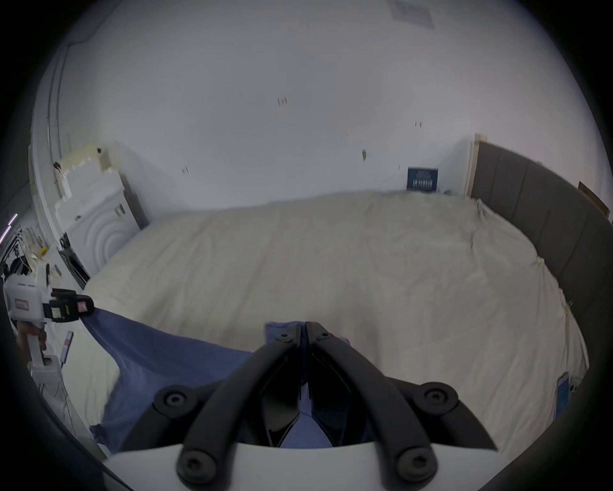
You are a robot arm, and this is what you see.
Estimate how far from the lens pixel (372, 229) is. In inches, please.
21.2 in.
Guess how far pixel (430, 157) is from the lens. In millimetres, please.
694 mm.
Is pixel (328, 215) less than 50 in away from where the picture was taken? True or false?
True.
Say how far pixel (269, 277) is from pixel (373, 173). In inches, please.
27.2 in.
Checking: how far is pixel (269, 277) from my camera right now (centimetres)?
44.0 cm.
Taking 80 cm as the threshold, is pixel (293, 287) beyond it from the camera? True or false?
False.
